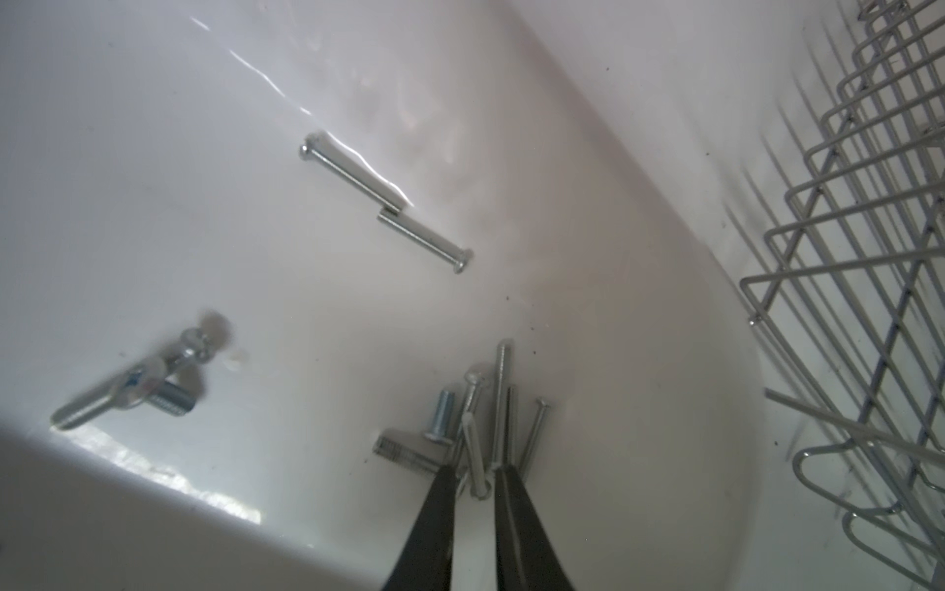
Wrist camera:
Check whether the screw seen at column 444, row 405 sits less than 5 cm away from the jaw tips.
yes

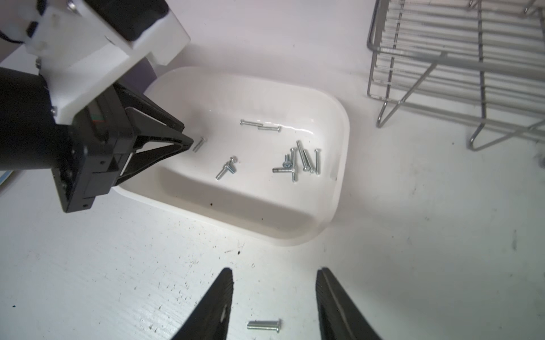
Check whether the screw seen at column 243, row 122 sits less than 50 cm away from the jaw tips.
yes

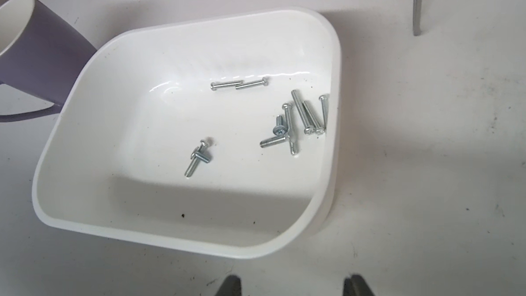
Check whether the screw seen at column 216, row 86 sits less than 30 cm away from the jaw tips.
yes

